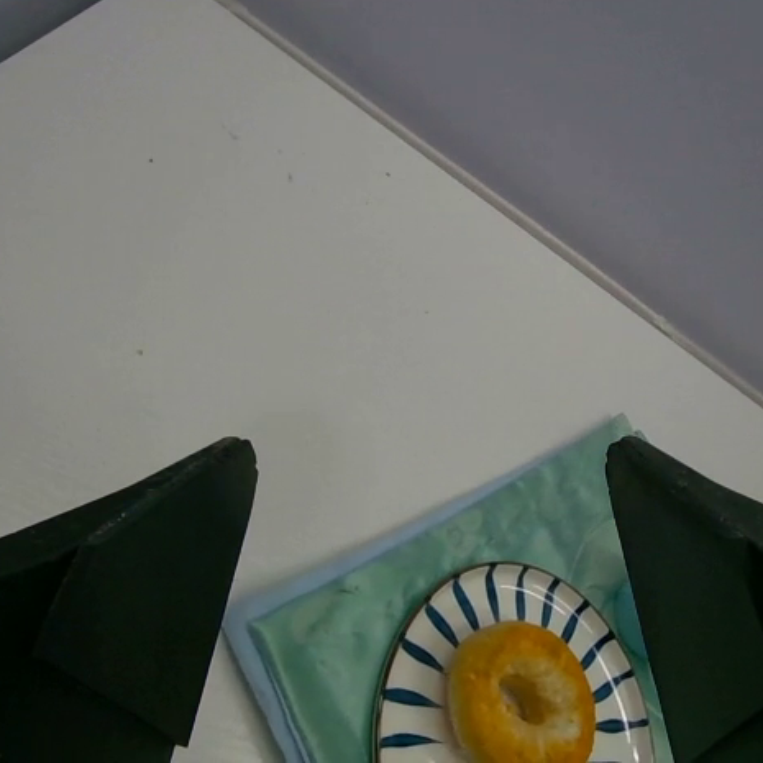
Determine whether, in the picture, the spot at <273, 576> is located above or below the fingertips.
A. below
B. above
A. below

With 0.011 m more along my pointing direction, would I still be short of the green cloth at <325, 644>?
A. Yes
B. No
A. Yes

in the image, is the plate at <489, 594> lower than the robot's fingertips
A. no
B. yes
B. yes

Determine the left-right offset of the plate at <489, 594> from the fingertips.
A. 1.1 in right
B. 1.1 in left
A. 1.1 in right

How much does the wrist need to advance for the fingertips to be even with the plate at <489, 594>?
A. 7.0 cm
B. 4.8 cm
A. 7.0 cm

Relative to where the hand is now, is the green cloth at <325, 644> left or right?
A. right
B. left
B. left

